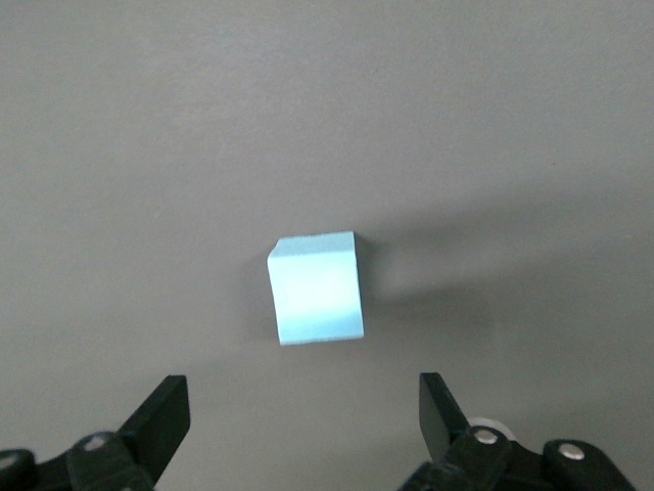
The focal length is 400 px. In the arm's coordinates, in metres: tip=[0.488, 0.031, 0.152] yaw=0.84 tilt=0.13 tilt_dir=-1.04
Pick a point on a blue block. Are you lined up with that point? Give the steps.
Blue block: at (314, 278)
Going straight down, the gripper lands at: (320, 315)
Offset right in the image ~ -0.003 m
Offset up in the image ~ 0.024 m
Image right, in the arm's axes = (cos(yaw), sin(yaw)) = (cos(0.84), sin(0.84)) = (0.667, 0.745)
Image up, in the arm's axes = (-sin(yaw), cos(yaw)) = (-0.745, 0.667)
Move = offset right * image right + offset up * image up = -0.003 * (0.667, 0.745) + 0.024 * (-0.745, 0.667) = (-0.020, 0.014) m
Target = tip + move = (0.488, 0.031) + (-0.020, 0.014) = (0.468, 0.045) m
Length of the move = sqrt((-0.020)**2 + 0.014**2) = 0.024 m
Lined up (within 0.02 m)? 0.024 >= 0.02, so no
